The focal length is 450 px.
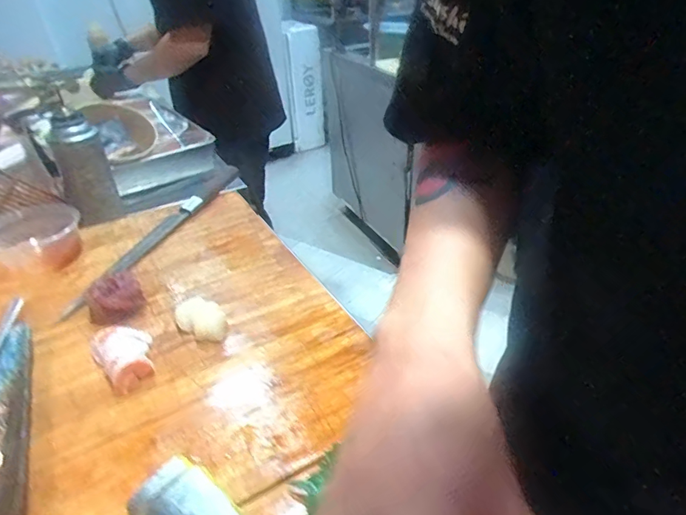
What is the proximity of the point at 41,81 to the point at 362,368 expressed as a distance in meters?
1.734

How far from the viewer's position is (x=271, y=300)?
0.505 m

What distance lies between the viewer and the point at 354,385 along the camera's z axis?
398 millimetres

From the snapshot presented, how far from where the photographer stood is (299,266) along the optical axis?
0.555 m

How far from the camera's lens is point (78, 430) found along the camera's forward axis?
0.368 m

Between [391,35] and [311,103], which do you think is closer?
[391,35]

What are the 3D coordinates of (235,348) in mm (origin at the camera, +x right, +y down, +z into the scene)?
(-106, 89, 445)

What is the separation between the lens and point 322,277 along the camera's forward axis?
2041 millimetres

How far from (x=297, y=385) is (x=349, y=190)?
5.836ft

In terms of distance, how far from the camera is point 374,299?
207.2cm

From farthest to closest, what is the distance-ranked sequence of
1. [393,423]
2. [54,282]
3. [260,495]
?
[54,282]
[260,495]
[393,423]

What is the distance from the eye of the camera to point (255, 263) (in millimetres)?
566

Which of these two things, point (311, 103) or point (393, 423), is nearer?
point (393, 423)

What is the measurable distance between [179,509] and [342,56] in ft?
6.130

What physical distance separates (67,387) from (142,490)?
161 mm

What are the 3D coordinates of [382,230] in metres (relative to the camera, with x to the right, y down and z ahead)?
(0.190, -0.129, 2.170)

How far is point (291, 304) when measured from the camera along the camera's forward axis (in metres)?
0.497

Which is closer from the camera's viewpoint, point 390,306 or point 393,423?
point 393,423

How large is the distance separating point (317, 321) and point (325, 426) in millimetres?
129

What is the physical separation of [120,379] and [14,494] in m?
0.107

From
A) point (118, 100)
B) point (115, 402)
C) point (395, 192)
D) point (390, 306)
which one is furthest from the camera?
point (395, 192)

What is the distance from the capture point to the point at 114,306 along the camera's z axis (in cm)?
46.8

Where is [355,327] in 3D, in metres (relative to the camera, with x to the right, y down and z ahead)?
(0.013, 0.071, 0.461)
